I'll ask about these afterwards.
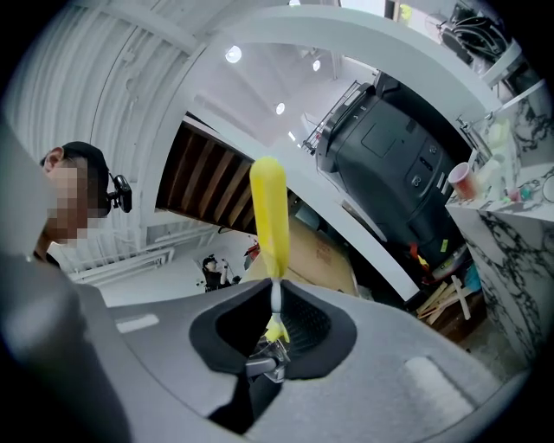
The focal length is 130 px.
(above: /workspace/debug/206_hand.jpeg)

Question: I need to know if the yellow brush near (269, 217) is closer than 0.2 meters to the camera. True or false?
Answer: true

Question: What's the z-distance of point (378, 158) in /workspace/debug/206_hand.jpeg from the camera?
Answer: 0.5 meters

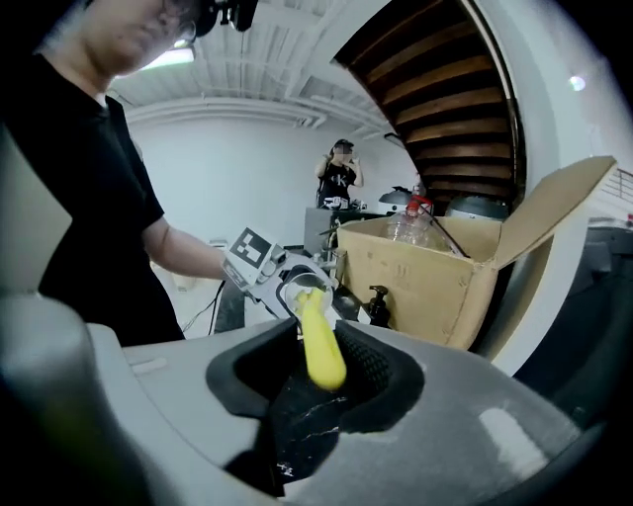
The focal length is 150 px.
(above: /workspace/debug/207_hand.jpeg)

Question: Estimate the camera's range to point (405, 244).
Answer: 0.3 meters

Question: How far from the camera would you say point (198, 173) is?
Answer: 1.8 meters

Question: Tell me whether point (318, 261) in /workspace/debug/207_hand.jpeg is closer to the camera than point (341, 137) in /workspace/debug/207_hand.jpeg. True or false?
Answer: true

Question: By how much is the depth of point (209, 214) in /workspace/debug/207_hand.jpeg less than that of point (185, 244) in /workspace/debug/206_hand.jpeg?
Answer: 0.7 meters

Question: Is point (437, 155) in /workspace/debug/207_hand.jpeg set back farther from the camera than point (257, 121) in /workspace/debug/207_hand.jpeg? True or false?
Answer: false

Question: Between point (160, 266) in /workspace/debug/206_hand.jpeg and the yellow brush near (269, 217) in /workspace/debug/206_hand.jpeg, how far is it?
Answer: 3.1 meters

